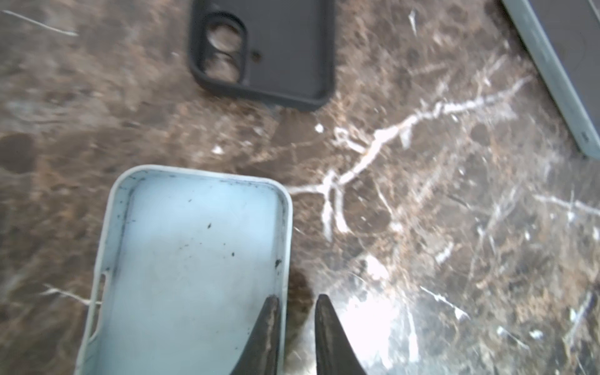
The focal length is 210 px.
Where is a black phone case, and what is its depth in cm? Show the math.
Position in the image: (284, 56)
Opposite edges: (188, 55), (334, 55)
Apparent size = 334 − 188 = 146 px
True size ≈ 7.5 cm
Distance from the camera = focal length × true size / apparent size = 210 × 7.5 / 146 = 10.8 cm
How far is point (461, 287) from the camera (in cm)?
12.3
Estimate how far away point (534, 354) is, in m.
0.129
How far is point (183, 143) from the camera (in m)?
0.100
